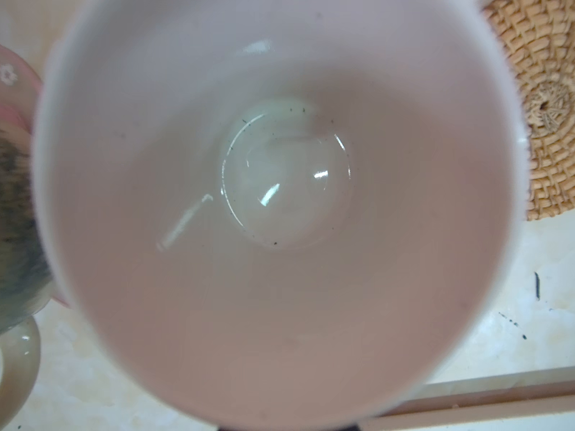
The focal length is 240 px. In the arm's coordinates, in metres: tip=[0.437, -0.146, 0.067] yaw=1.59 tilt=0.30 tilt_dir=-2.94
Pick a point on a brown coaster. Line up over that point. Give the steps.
Brown coaster: pixel (570, 42)
Where the gripper would land: (290, 285)
Error right in the picture ≈ 0.133 m
Error up in the picture ≈ 0.120 m
Picture right, in the arm's axes = (cos(yaw), sin(yaw)) = (cos(1.59), sin(1.59)) = (-0.019, 1.000)
Picture up, in the arm's axes = (-sin(yaw), cos(yaw)) = (-1.000, -0.019)
Move = error right × picture right + error up × picture up = 0.133 × (-0.019, 1.000) + 0.120 × (-1.000, -0.019) = (-0.123, 0.131) m
Target = tip + move = (0.437, -0.146) + (-0.123, 0.131) = (0.314, -0.015) m
Length of the move = √((-0.123)² + 0.131²) = 0.180 m
Lined up already (within 0.02 m)? 0.180 ≥ 0.02, so no
